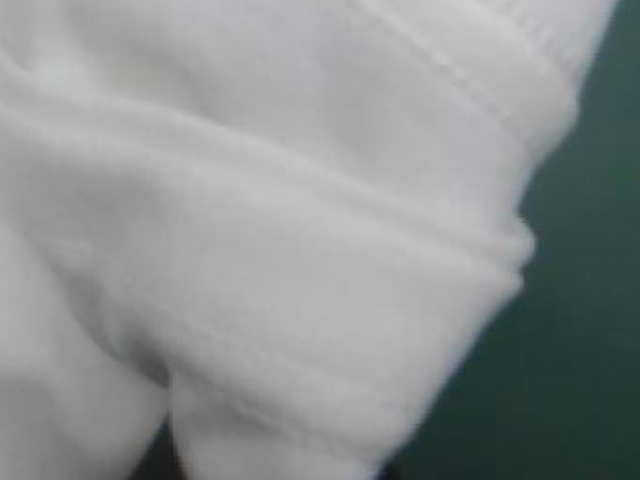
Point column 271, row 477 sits 9.7 centimetres from the camera.
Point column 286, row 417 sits 10.0 centimetres from the camera.
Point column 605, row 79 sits 17.4 centimetres from the camera.
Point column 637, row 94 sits 17.4 centimetres from the camera.
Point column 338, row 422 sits 10.1 centimetres from the camera.
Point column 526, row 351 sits 17.8 centimetres from the camera.
